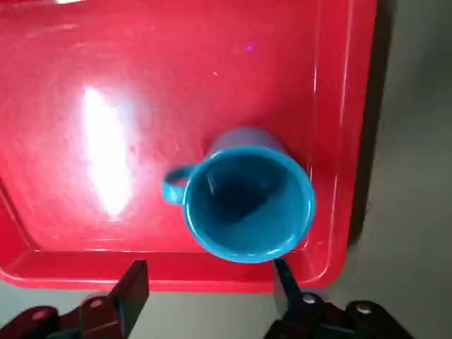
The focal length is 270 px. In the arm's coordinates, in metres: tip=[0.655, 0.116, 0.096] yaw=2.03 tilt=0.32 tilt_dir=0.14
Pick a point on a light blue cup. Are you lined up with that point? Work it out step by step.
Light blue cup: pixel (247, 199)
Spot straight below the gripper: (221, 223)
Error right in the picture ~ 0.017 m
Error up in the picture ~ -0.002 m
Picture right, in the arm's axes = (cos(yaw), sin(yaw)) = (cos(2.03), sin(2.03)) = (-0.443, 0.896)
Picture up, in the arm's axes = (-sin(yaw), cos(yaw)) = (-0.896, -0.443)
Move = error right * picture right + error up * picture up = 0.017 * (-0.443, 0.896) + (-0.002) * (-0.896, -0.443) = (-0.006, 0.016) m
Goal = tip + move = (0.655, 0.116) + (-0.006, 0.016) = (0.649, 0.132) m
Distance to move = sqrt((-0.006)**2 + 0.016**2) = 0.017 m
Lined up (within 0.02 m)? 0.017 < 0.02, so yes
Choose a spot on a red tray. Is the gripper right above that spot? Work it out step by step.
Red tray: pixel (120, 91)
Spot straight below the gripper: (221, 223)
Error right in the picture ~ -0.080 m
Error up in the picture ~ 0.085 m
Picture right, in the arm's axes = (cos(yaw), sin(yaw)) = (cos(2.03), sin(2.03)) = (-0.443, 0.896)
Picture up, in the arm's axes = (-sin(yaw), cos(yaw)) = (-0.896, -0.443)
Move = error right * picture right + error up * picture up = -0.080 * (-0.443, 0.896) + 0.085 * (-0.896, -0.443) = (-0.041, -0.109) m
Goal = tip + move = (0.655, 0.116) + (-0.041, -0.109) = (0.614, 0.007) m
Distance to move = sqrt((-0.041)**2 + (-0.109)**2) = 0.116 m
Lined up (within 0.02 m)? 0.116 >= 0.02, so no
